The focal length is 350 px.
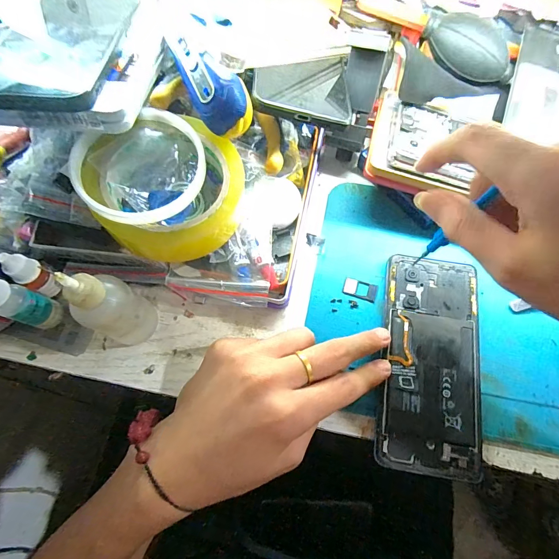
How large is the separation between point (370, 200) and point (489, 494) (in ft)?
3.31

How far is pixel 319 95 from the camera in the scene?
0.30 metres

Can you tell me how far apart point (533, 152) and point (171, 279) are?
23.7 cm

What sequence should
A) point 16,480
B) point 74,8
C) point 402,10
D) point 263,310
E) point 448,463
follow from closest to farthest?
1. point 448,463
2. point 263,310
3. point 402,10
4. point 74,8
5. point 16,480

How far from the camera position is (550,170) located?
0.14m

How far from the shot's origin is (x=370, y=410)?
10.17 inches

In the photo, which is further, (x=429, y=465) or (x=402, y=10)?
(x=402, y=10)

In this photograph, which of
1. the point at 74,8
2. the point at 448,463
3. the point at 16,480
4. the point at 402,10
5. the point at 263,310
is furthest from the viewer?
the point at 16,480

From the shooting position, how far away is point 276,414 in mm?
197

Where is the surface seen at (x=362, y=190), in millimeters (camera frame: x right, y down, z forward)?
(77, -82, 324)

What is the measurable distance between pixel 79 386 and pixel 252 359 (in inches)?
27.41

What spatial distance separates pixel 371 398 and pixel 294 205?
6.60 inches

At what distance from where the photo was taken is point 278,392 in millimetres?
204

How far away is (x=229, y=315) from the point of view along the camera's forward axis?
0.937 feet

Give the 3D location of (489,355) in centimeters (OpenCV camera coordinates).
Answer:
(16.2, 5.9, 26.5)

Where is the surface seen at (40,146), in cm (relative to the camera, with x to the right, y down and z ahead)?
(-16.9, -9.4, 25.9)

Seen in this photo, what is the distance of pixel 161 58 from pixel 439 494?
0.57 metres

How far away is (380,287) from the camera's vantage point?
28.8cm

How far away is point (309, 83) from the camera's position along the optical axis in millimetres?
291

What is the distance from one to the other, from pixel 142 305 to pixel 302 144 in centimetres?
20.2

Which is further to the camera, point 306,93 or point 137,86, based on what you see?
point 306,93

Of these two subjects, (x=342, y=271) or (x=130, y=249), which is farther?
(x=342, y=271)

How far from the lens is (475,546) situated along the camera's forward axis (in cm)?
89.8
